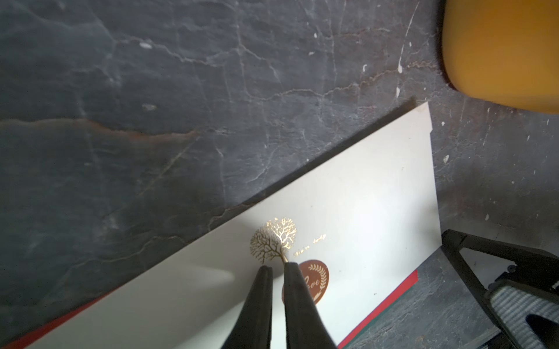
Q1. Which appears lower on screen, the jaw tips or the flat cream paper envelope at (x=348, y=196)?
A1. In the photo, the jaw tips appear lower than the flat cream paper envelope at (x=348, y=196).

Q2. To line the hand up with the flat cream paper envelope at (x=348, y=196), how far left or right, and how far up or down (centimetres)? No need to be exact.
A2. Just 4 cm to the right and 2 cm up.

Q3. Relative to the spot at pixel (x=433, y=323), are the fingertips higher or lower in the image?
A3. The fingertips are higher in the image.

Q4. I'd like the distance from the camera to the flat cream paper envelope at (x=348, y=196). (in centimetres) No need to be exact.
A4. Approximately 11 cm.

